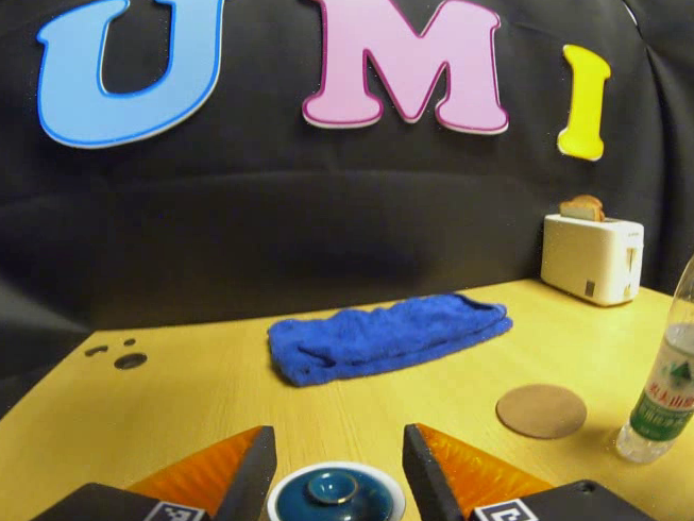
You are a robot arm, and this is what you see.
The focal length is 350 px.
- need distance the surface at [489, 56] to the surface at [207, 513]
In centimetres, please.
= 67
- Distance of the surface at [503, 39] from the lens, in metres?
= 0.44
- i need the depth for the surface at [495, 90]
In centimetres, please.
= 47
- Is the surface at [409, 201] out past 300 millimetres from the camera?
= yes
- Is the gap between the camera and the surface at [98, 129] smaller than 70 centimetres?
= yes
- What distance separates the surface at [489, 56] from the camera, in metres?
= 0.45
